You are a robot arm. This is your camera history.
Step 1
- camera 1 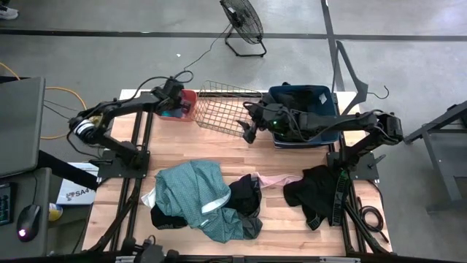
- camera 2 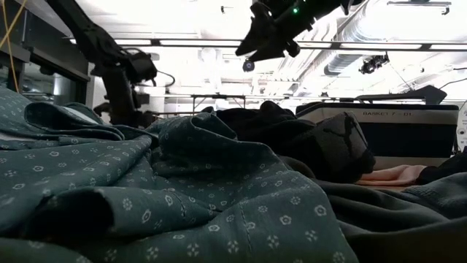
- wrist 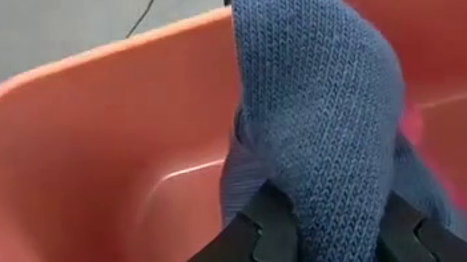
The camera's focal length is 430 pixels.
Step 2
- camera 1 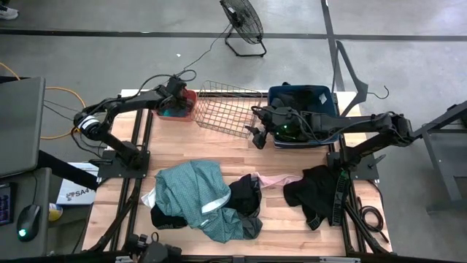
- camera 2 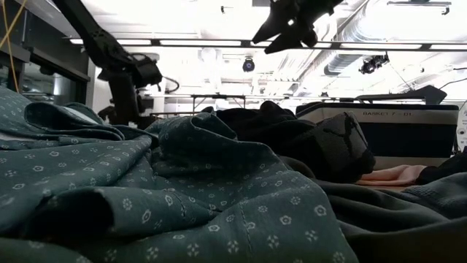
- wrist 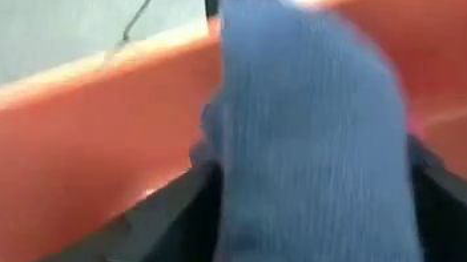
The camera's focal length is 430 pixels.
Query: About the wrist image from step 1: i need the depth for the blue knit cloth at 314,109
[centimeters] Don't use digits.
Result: eight centimetres
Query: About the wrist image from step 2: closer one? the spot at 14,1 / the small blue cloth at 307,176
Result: the small blue cloth at 307,176
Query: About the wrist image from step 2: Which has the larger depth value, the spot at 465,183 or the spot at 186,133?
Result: the spot at 186,133
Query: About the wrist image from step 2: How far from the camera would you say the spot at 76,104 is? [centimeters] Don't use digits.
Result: thirteen centimetres
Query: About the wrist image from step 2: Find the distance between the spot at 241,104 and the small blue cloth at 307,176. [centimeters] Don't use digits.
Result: two centimetres
